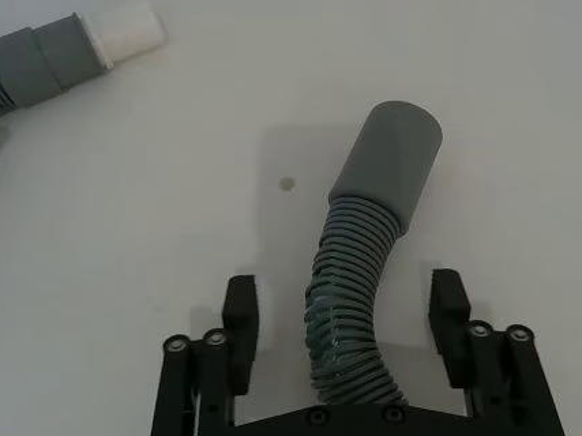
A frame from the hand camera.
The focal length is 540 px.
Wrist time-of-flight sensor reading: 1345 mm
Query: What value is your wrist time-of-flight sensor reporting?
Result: 1345 mm
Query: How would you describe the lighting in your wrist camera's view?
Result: The lighting is soft and rather dim, with faint shadows on the pale surface.
Query: Tell me the distance between the smooth plain cuff at (389, 149) and the surface at (338, 229). (in centimetres) Just the number.
Result: 2.7
Query: Estimate the camera's range to the surface at (83, 331). (in centimetres) Just the number.
Result: 16.9
Query: How far back from the lens is the smooth plain cuff at (389, 149), in centimetres? Just the number.
Result: 15.1
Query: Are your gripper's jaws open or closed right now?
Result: Open
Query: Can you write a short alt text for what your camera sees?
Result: A black robot gripper reaches toward a ribbed grey hose on a pale surface, with another hose end in the corner.
Query: Which of the surface at (3, 14) and the surface at (394, 269) is the camera farther from?
Result: surface at (3, 14)
